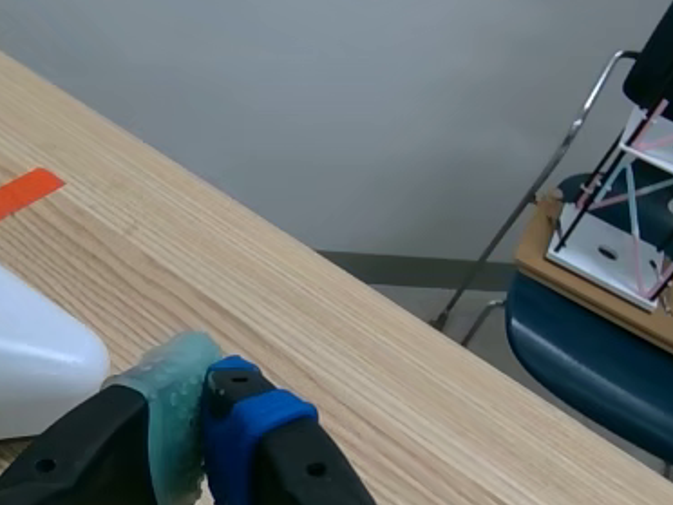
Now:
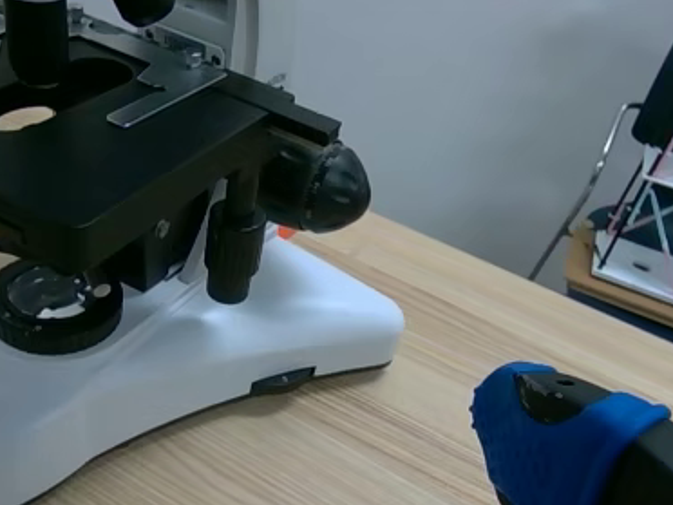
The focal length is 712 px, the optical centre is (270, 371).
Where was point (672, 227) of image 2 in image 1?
[651, 208]
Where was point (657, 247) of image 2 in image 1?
[628, 232]
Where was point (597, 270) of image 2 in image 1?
[553, 253]
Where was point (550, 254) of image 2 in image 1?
[513, 223]
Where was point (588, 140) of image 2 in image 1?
[576, 91]
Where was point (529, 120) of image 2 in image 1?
[509, 59]
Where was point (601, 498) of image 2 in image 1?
on the gripper
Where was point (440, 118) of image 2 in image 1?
[406, 46]
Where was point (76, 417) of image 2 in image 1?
out of view
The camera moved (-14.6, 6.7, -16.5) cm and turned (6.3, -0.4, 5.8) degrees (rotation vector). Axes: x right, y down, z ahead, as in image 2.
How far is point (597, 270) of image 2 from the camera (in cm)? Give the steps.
In image 1: (553, 253)
Lens distortion: small
Corrected for the turn = (553, 253) rotated by (-6.3, 0.4, -5.8) degrees = (545, 304)
Shift in x = 545 − 597 = -52 px
Pixels from centre = 545 − 270 = 275 px
Depth = (focal length × move right − pixels from centre × move ahead) / shift = (712 × (-14.6) − 275 × (-16.5)) / (-52) = (-10395.2 − (-4537.5)) / (-52) = -5857.7 / (-52) = 112.6 cm
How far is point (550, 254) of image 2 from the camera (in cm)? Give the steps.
In image 1: (513, 223)
Lens distortion: small
Corrected for the turn = (513, 223) rotated by (-6.3, 0.4, -5.8) degrees = (502, 279)
Shift in x = 502 − 550 = -48 px
Pixels from centre = 502 − 270 = 232 px
Depth = (focal length × move right − pixels from centre × move ahead) / shift = (712 × (-14.6) − 232 × (-16.5)) / (-48) = (-10395.2 − (-3828)) / (-48) = -6567.2 / (-48) = 136.8 cm
